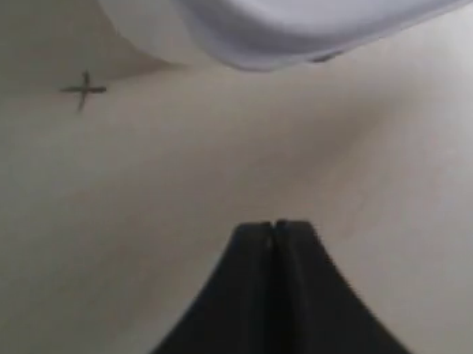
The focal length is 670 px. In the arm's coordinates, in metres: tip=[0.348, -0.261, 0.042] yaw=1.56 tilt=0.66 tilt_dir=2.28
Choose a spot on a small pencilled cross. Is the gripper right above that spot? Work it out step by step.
Small pencilled cross: at (83, 87)
Spot straight below the gripper: (159, 231)
Gap right in the image ≈ -0.019 m
Gap up in the image ≈ 0.036 m
Image right, in the arm's axes = (cos(yaw), sin(yaw)) = (cos(1.56), sin(1.56)) = (0.011, 1.000)
Image up, in the arm's axes = (-sin(yaw), cos(yaw)) = (-1.000, 0.011)
Move = gap right · image right + gap up · image up = -0.019 · (0.011, 1.000) + 0.036 · (-1.000, 0.011) = (-0.036, -0.019) m
Goal = tip + move = (0.348, -0.261) + (-0.036, -0.019) = (0.312, -0.280) m
Length of the move = √((-0.036)² + (-0.019)²) = 0.041 m
Lined up (within 0.02 m)? 0.041 ≥ 0.02, so no
